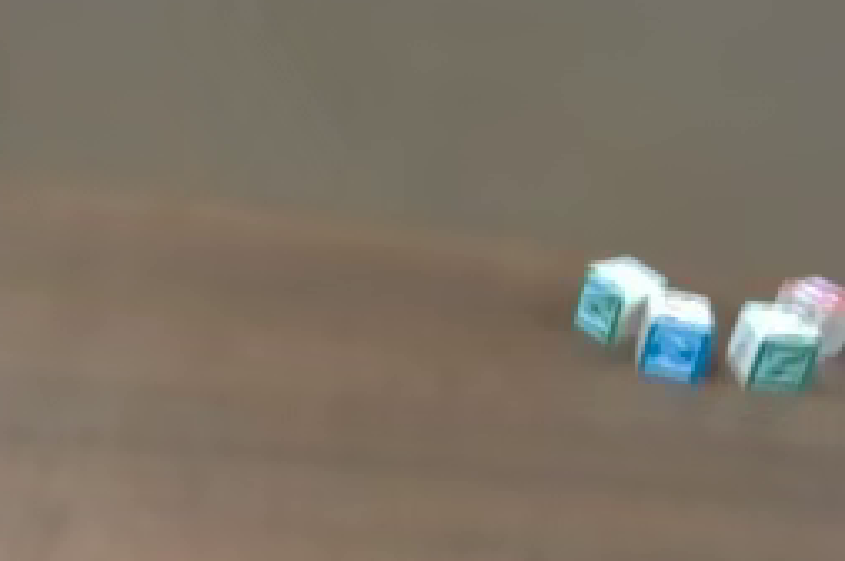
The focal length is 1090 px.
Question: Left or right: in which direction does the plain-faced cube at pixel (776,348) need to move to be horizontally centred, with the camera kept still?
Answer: left

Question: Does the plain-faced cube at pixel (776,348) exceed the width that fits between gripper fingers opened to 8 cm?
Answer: Nope.

